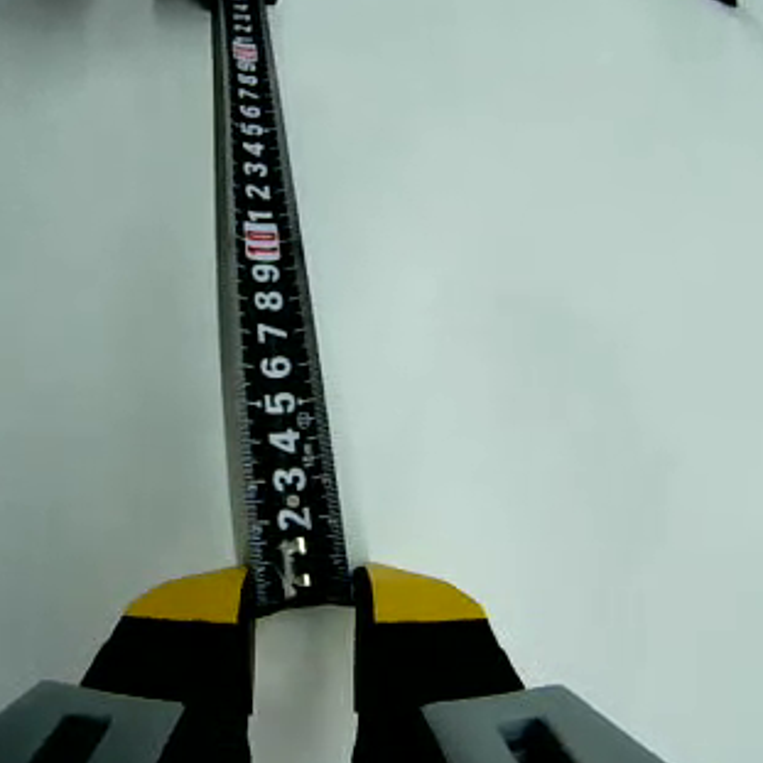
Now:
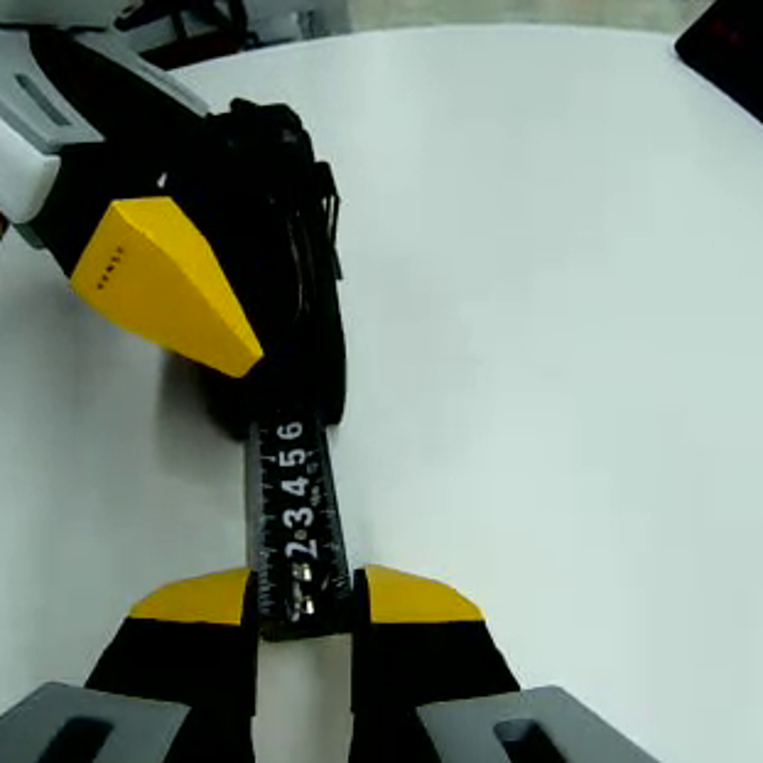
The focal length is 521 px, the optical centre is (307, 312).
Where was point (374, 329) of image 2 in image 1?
out of view
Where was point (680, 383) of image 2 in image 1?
[520, 31]
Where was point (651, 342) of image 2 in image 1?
[500, 8]
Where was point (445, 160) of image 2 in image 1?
out of view
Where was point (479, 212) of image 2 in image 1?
out of view
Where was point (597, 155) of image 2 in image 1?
out of view
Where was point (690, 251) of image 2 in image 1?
out of view
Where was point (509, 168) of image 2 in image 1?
out of view
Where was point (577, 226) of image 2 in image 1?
out of view
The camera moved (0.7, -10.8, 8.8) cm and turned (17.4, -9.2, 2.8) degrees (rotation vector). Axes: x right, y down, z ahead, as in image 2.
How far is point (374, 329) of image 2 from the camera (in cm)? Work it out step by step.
Match in image 1: out of view, so can't triangulate
Depth ≈ 18.9 cm
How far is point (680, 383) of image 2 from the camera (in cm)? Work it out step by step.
Match in image 1: (520, 31)
Lens distortion: too large to triangulate
Depth ≈ 15.4 cm
